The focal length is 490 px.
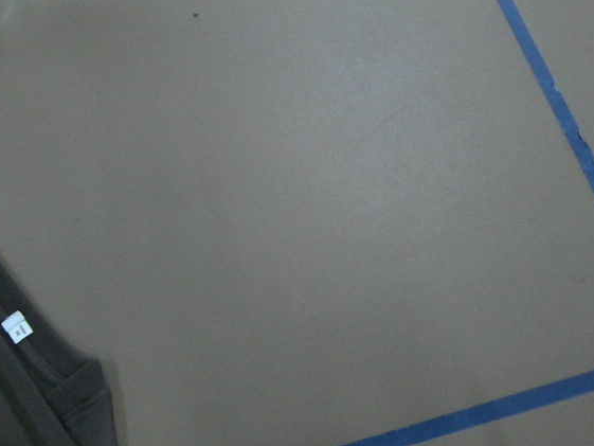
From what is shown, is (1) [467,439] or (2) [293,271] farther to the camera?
(2) [293,271]

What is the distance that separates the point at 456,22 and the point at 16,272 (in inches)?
13.64

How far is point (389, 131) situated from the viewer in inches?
12.76

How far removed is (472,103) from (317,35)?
0.399 feet

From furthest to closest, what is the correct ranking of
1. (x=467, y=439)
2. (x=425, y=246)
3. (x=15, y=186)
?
(x=15, y=186), (x=425, y=246), (x=467, y=439)

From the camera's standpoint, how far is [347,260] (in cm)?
30.0

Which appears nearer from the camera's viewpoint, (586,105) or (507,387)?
(507,387)

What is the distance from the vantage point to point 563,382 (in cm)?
26.0

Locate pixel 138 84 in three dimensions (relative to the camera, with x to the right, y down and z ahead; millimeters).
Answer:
(-117, -102, 367)

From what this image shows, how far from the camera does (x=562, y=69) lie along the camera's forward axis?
32.0 centimetres

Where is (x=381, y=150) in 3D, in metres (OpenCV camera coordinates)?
(0.056, -0.047, 0.320)

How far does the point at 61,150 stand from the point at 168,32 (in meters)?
0.119

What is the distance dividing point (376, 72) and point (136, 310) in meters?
0.225

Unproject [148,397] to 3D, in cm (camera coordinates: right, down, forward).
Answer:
(-8.8, 10.4, 29.1)

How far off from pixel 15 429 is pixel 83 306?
80 mm

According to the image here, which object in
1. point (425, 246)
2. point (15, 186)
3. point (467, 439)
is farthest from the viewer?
point (15, 186)

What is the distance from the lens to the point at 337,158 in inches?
12.74

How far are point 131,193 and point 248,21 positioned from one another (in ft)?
0.506

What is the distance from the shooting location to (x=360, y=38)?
35.1cm

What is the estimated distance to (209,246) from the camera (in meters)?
0.317

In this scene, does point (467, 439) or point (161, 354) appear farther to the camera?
point (161, 354)

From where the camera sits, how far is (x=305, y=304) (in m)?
0.295

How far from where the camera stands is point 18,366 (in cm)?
30.8
